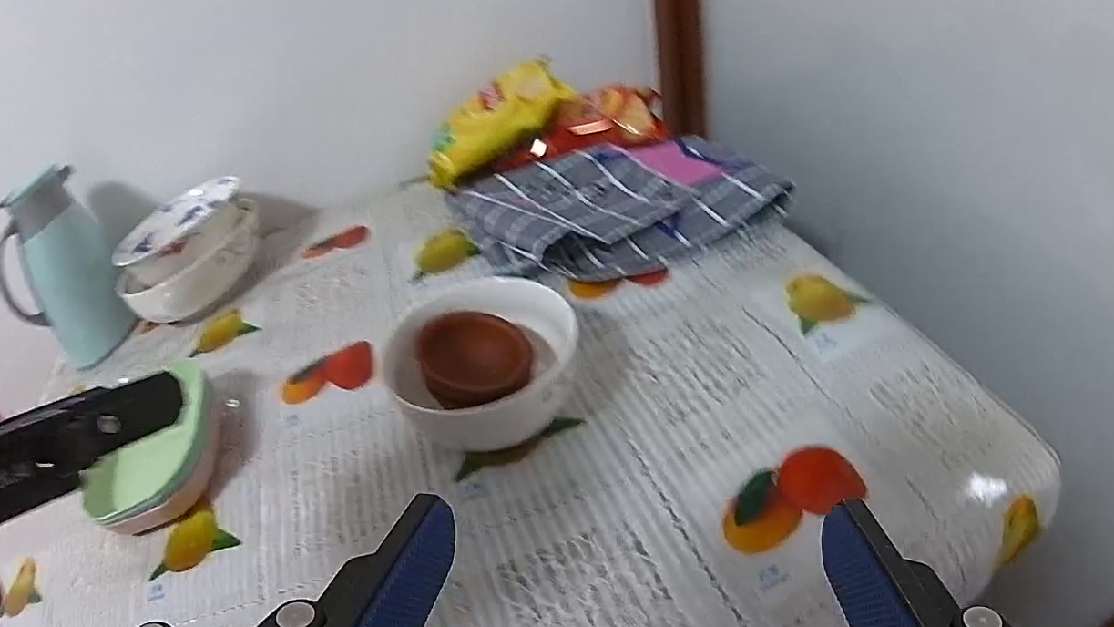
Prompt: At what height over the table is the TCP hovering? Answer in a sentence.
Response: The drop is 0.145 metres.

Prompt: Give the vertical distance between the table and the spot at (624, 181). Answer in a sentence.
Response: Its height is 0.032 metres.

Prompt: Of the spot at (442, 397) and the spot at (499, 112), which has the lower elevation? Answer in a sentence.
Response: The spot at (442, 397) is lower.

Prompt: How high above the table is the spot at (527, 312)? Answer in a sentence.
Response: It's 0.040 metres up.

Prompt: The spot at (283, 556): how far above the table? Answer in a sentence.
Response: It's 0.000 metres up.

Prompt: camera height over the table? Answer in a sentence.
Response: The camera is at 0.260 metres.

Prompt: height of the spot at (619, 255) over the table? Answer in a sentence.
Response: It's 0.019 metres up.

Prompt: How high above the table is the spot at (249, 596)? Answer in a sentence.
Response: Its height is 0.000 metres.

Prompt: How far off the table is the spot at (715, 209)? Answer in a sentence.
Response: Its height is 0.025 metres.

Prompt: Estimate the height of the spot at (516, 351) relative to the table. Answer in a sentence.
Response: It's 0.039 metres up.

